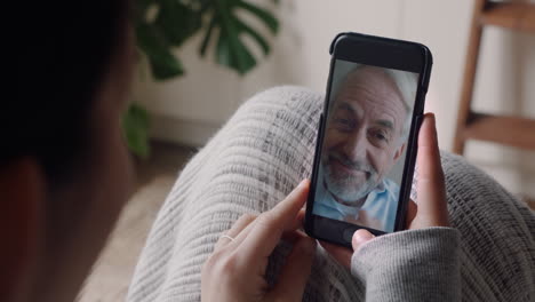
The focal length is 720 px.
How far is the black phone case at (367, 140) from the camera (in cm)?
61.7
